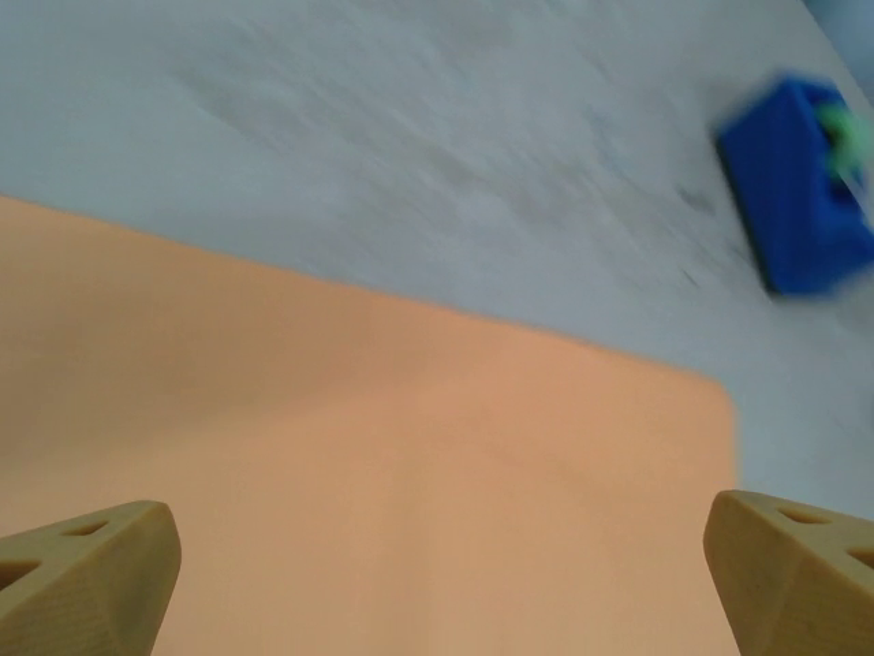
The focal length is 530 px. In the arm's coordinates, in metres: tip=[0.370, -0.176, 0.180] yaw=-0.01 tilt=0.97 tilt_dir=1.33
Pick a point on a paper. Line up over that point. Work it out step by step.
Paper: at (355, 465)
Where the gripper would land: (319, 563)
Error right in the image ≈ 0.013 m
Error up in the image ≈ 0.042 m
Image right, in the arm's axes = (cos(yaw), sin(yaw)) = (cos(-0.01), sin(-0.01)) = (1.000, -0.010)
Image up, in the arm's axes = (-sin(yaw), cos(yaw)) = (0.010, 1.000)
Move = error right * image right + error up * image up = 0.013 * (1.000, -0.010) + 0.042 * (0.010, 1.000) = (0.013, 0.042) m
Target = tip + move = (0.370, -0.176) + (0.013, 0.042) = (0.383, -0.134) m
Distance to move = sqrt(0.013^2 + 0.042^2) = 0.044 m
Already lined up (within 0.02 m)? 0.044 >= 0.02, so no
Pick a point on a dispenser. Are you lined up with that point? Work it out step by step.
Dispenser: at (803, 205)
Where the gripper would land: (319, 563)
Error right in the image ≈ 0.299 m
Error up in the image ≈ 0.228 m
Image right, in the arm's axes = (cos(yaw), sin(yaw)) = (cos(-0.01), sin(-0.01)) = (1.000, -0.010)
Image up, in the arm's axes = (-sin(yaw), cos(yaw)) = (0.010, 1.000)
Move = error right * image right + error up * image up = 0.299 * (1.000, -0.010) + 0.228 * (0.010, 1.000) = (0.301, 0.225) m
Target = tip + move = (0.370, -0.176) + (0.301, 0.225) = (0.671, 0.049) m
Distance to move = sqrt(0.301^2 + 0.225^2) = 0.376 m
Lined up (within 0.02 m)? 0.376 >= 0.02, so no
